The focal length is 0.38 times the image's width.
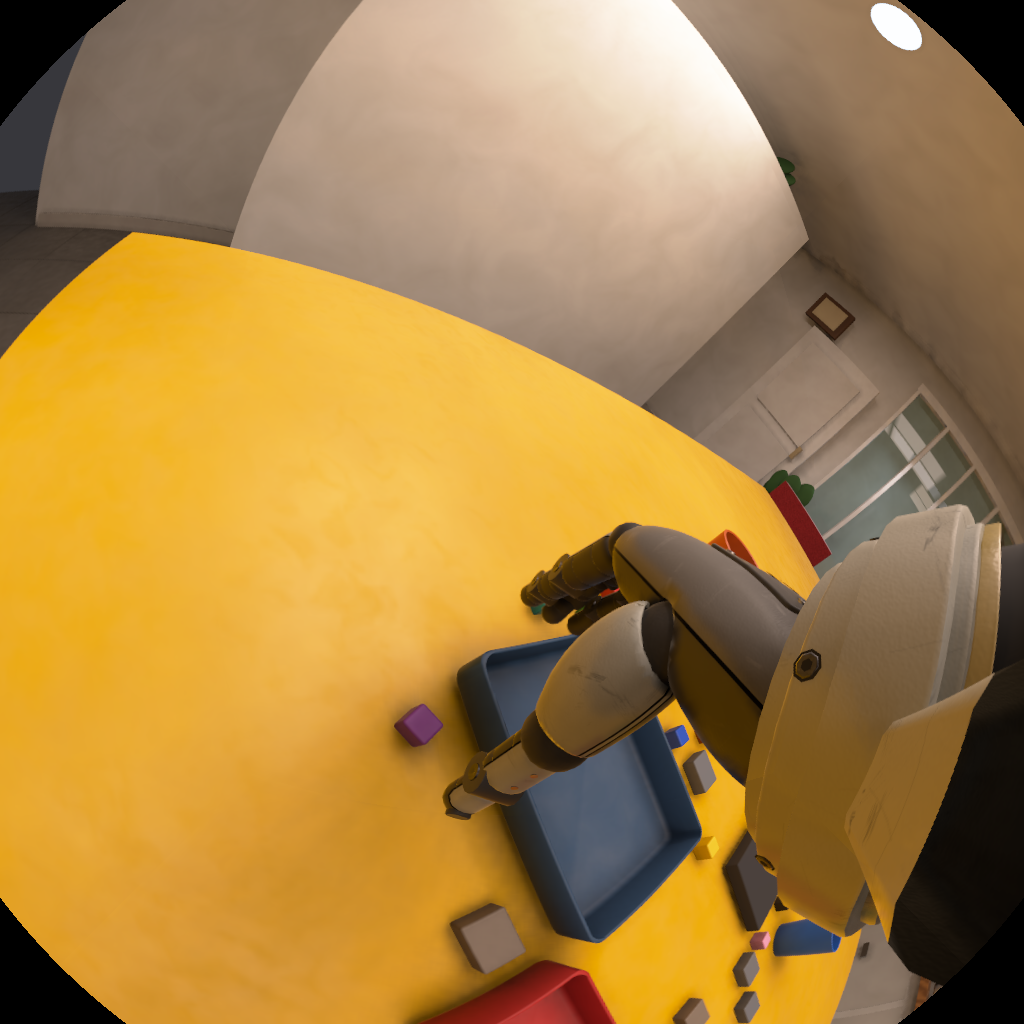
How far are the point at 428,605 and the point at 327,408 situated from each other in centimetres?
19.2

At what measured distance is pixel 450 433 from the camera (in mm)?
387

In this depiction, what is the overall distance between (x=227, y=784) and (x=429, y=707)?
0.414 feet

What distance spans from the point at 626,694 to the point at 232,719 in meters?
0.186

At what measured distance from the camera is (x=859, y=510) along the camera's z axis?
2423 mm

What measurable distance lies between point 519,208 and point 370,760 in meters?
2.045

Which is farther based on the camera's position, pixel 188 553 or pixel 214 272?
pixel 214 272

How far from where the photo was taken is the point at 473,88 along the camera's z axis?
0.878 metres

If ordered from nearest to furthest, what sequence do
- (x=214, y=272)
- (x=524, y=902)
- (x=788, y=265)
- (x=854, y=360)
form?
1. (x=524, y=902)
2. (x=214, y=272)
3. (x=854, y=360)
4. (x=788, y=265)

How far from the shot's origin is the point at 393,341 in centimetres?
43.5

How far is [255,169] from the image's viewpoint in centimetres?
128.9

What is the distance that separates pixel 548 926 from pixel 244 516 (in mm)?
324

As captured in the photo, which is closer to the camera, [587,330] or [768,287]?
[587,330]

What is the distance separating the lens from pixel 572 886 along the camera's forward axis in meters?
0.160

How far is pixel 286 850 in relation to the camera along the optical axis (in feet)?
0.358

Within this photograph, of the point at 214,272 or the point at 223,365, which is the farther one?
the point at 214,272

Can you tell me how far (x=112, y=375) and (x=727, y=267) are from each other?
9.979 feet

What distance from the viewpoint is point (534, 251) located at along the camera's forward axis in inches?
66.35

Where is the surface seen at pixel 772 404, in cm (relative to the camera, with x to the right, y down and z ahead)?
(257.5, -106.2, 311.7)

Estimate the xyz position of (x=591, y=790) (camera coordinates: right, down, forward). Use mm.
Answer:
(56, 195, 218)

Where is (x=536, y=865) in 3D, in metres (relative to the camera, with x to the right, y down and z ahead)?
(0.014, 0.197, 0.152)

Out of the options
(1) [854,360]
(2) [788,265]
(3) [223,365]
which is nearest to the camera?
(3) [223,365]

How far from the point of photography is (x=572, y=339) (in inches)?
89.84
